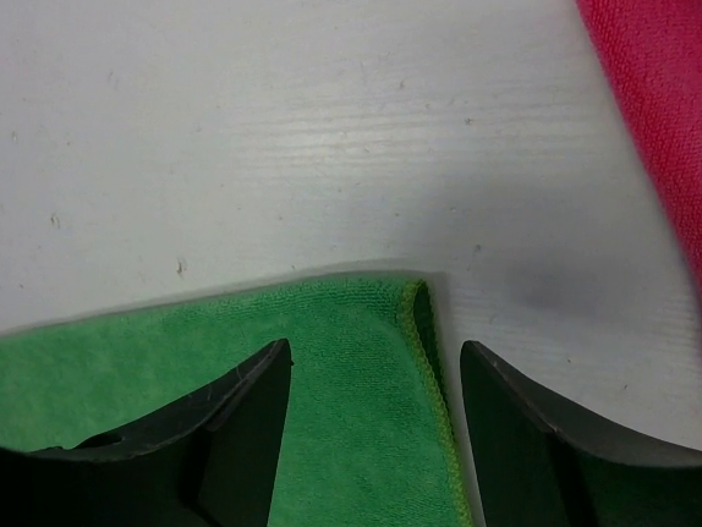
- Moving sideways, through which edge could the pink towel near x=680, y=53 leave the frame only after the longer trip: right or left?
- left
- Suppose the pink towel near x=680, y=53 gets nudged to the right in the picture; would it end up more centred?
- no
